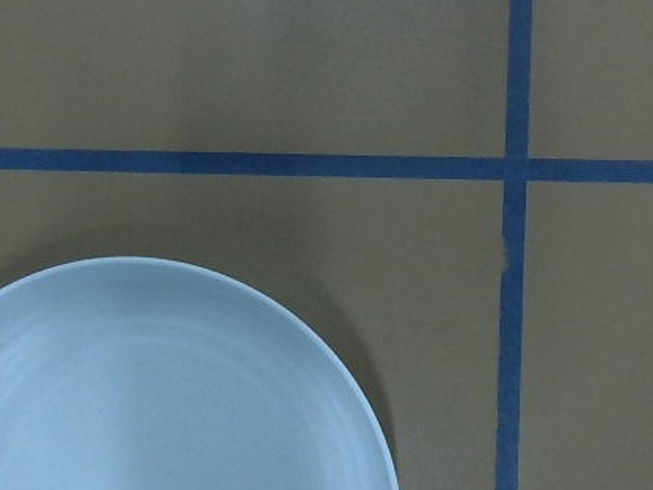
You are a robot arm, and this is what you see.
Depth to the spot at (567,296), please. (Unit: cm) 32.5 cm
What's the depth to the spot at (536,302) in cm? 32.6 cm
Need depth of the spot at (570,226) from the camera. (Unit: cm) 32.4 cm
How far does the camera sit from the spot at (19,248) in cm? 33.4 cm
Find the depth of the spot at (619,126). (Unit: cm) 32.2 cm
Find the depth of the spot at (3,234). (Unit: cm) 33.4 cm
